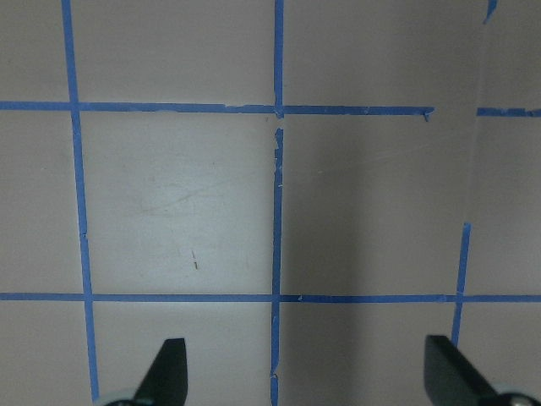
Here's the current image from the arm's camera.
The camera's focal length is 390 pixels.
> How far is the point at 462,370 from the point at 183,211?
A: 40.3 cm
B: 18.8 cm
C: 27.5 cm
A
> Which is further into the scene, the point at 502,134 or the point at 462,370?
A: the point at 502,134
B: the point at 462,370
A
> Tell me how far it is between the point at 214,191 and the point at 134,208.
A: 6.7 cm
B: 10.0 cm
B
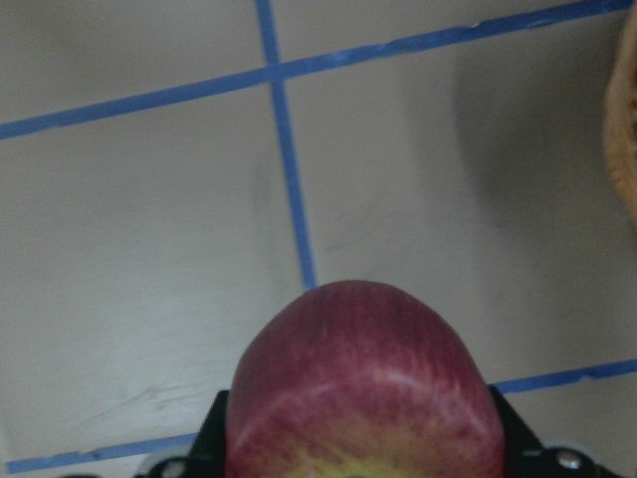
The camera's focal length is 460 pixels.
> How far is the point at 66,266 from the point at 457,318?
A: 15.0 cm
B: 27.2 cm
B
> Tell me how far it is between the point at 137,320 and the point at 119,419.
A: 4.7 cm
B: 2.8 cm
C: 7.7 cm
C
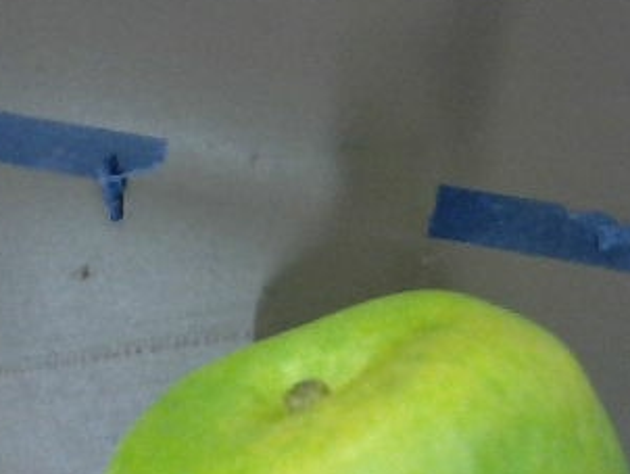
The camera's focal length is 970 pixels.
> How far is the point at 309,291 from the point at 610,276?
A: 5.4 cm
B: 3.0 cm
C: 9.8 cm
A
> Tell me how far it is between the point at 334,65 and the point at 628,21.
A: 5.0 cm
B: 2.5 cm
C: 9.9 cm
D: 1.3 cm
A
